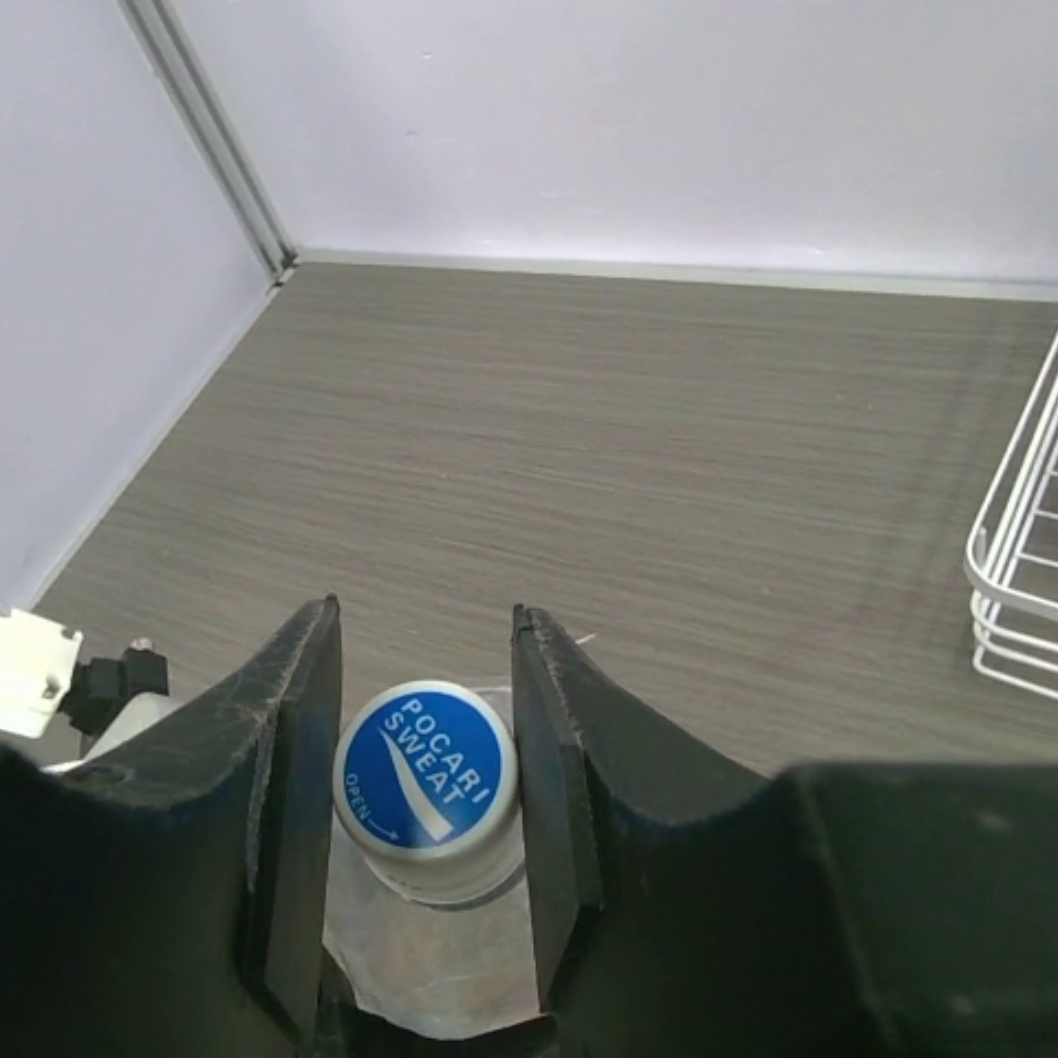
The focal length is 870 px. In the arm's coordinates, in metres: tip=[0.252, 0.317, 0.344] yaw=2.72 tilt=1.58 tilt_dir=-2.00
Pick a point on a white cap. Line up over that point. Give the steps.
White cap: at (426, 759)
Spot straight below the gripper: (671, 1017)
Offset right in the picture ≈ 0.002 m
Offset up in the picture ≈ -0.026 m, ignoring height (the point only appears above the landing spot because of the viewpoint)
Picture right, in the arm's axes = (cos(yaw), sin(yaw)) = (cos(2.72), sin(2.72)) = (-0.912, 0.409)
Picture up, in the arm's axes = (-sin(yaw), cos(yaw)) = (-0.409, -0.912)
Move = offset right × picture right + offset up × picture up = 0.002 × (-0.912, 0.409) + (-0.026) × (-0.409, -0.912) = (0.009, 0.025) m
New position = tip + move = (0.252, 0.317) + (0.009, 0.025) = (0.261, 0.342) m
Length of the move = √(0.009² + 0.025²) = 0.027 m
Lined up before the move (within 0.02 m)? 0.027 ≥ 0.02, so no
